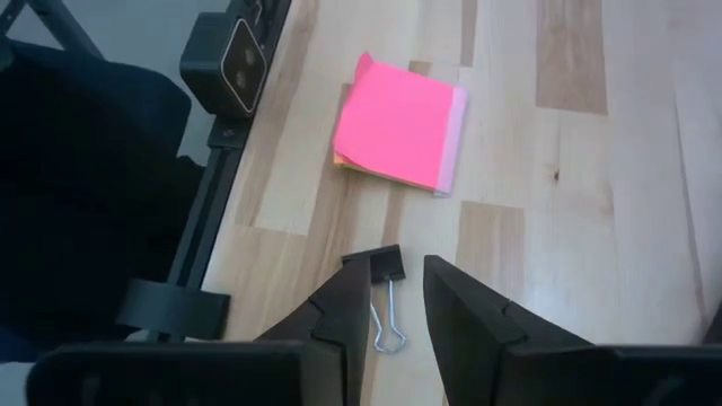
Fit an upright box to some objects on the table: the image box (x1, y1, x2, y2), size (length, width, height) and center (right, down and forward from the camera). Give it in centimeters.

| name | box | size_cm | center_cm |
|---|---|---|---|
| pink sticky note pad | [334, 53, 467, 194] | [7.4, 7.3, 2.1] | [2.7, -4.9, 23.0] |

